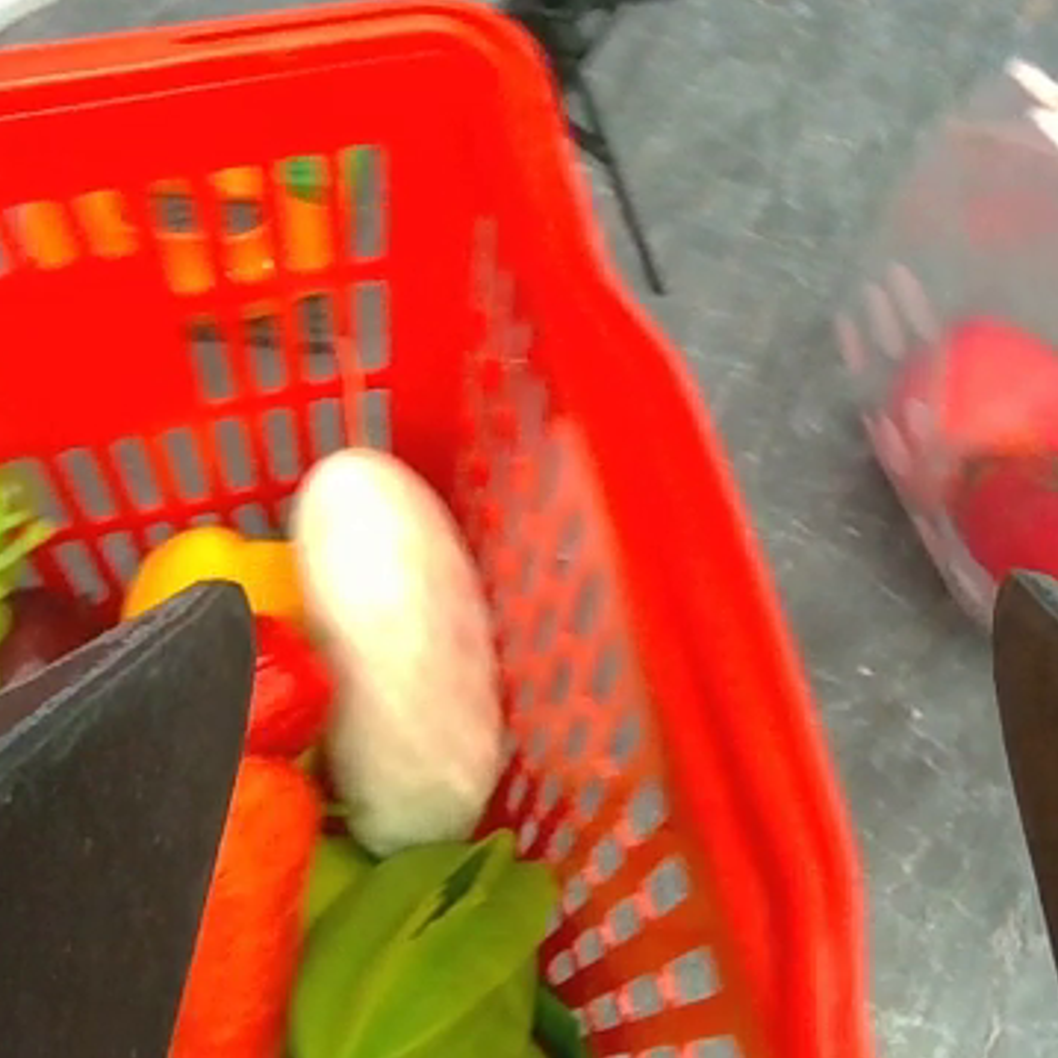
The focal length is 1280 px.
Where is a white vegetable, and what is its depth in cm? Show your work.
Position in the image: (393, 638)
Opposite edges: (368, 451), (435, 840)
Apparent size = √((435 - 368)² + (840 - 451)²) = 395 px
True size ≈ 11.6 cm
Distance = focal length · true size / apparent size = 1280 · 11.6 / 395 = 37.6 cm
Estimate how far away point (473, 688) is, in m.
0.376
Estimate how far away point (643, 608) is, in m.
0.238
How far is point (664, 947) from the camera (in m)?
0.260
